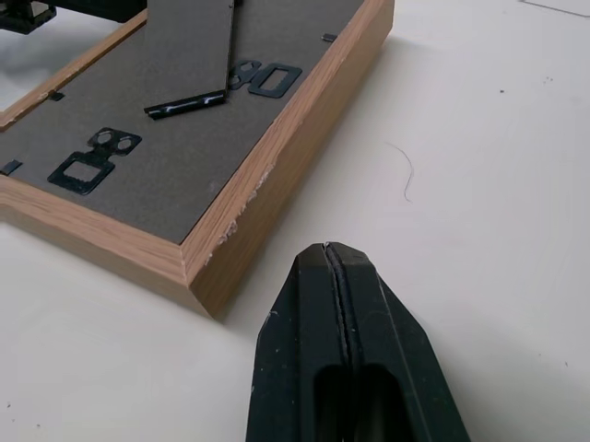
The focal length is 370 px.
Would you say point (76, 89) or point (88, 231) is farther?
point (76, 89)

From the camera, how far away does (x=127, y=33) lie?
171 mm

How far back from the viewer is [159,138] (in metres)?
0.126

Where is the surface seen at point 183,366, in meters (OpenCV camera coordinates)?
(-0.029, 0.040, 0.098)

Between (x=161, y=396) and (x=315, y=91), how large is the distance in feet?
0.351

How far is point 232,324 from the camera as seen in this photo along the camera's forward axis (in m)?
0.104

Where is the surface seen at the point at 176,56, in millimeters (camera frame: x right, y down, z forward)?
(-46, -67, 148)

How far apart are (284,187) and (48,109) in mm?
103

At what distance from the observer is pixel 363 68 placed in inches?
6.40

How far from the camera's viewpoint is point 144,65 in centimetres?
15.0

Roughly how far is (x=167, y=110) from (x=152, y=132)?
10 mm

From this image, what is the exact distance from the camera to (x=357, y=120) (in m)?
0.155

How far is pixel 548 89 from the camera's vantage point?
0.501 feet

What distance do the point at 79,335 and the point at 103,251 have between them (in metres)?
0.028

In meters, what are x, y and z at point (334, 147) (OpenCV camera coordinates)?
(0.018, -0.029, 0.146)

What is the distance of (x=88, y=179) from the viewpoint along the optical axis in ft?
0.384

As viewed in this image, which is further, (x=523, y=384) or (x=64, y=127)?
(x=64, y=127)

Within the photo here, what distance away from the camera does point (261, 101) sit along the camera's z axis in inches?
5.11

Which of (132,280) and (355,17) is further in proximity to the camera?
(355,17)

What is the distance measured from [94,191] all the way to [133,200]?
0.014m

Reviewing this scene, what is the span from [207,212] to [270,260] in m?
0.026
